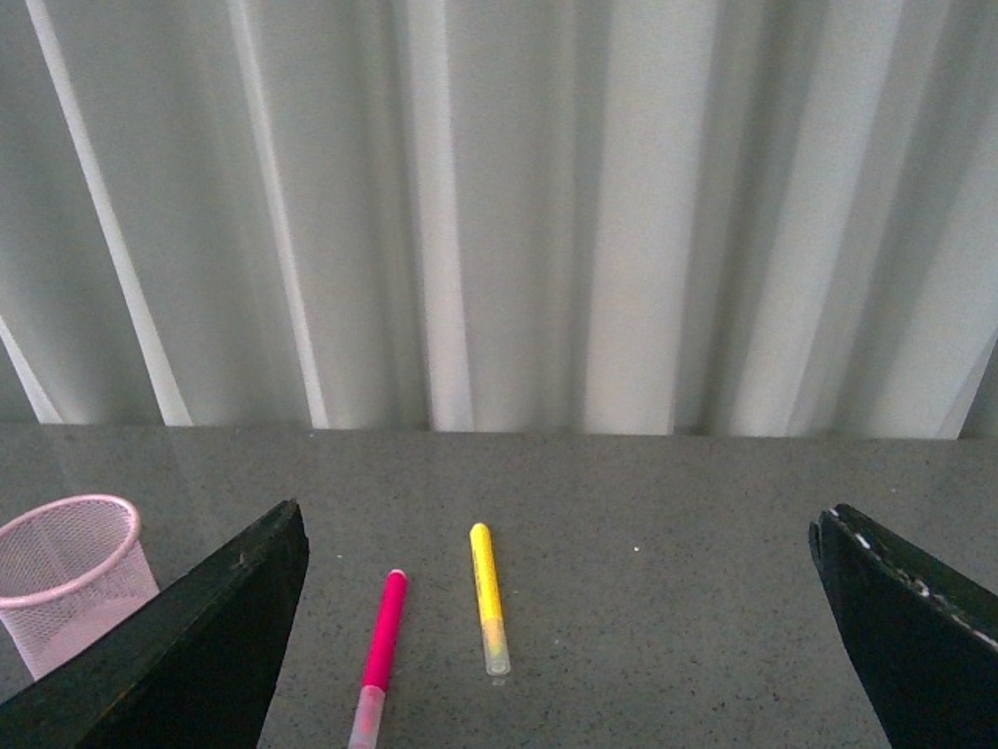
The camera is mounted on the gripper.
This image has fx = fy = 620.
### To get the cup farther from the gripper, should someone slide it right or left in the camera image?
left

### Suppose someone nudged the cup closer to the gripper. In the camera's view, would it shift right or left?
right

